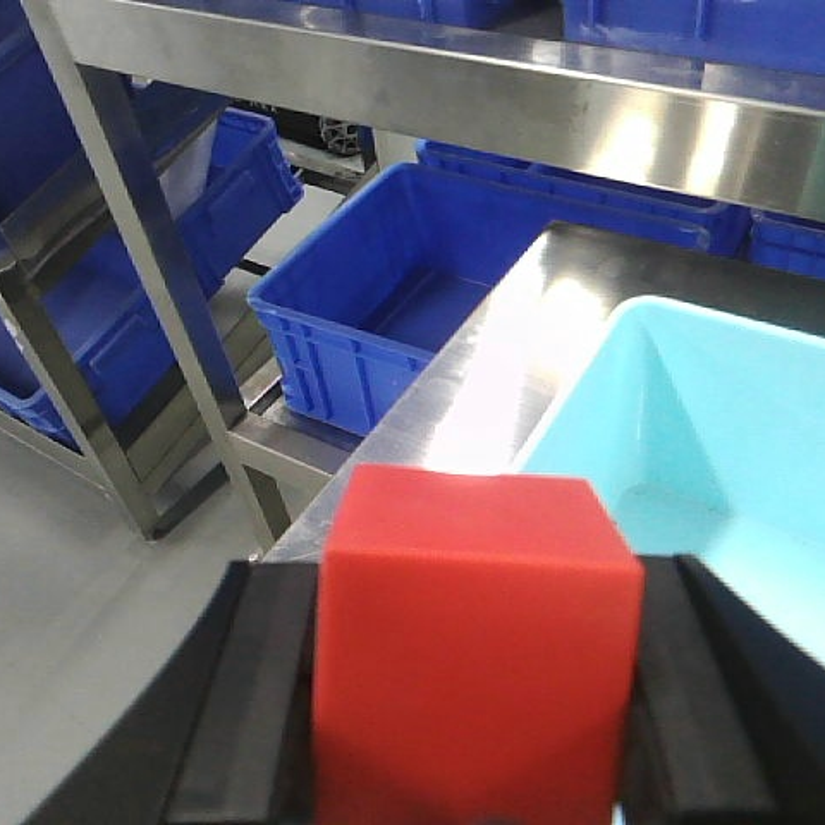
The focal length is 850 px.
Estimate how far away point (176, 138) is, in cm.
111.1
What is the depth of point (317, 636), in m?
0.096
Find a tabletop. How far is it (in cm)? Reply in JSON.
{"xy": [502, 380], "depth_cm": 43.9}
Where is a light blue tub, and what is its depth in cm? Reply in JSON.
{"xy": [803, 466], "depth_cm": 33.1}
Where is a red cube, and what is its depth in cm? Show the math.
Position in the image: (476, 645)
Opposite edges: (316, 642), (635, 662)
Span in pixels = sqrt((635 - 316)**2 + (662 - 642)**2) = 320 px
Actual span ~ 3.4 cm
Distance = focal length * actual span / span in pixels = 850 * 3.4 / 320 = 9.0 cm
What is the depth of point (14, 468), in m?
1.519
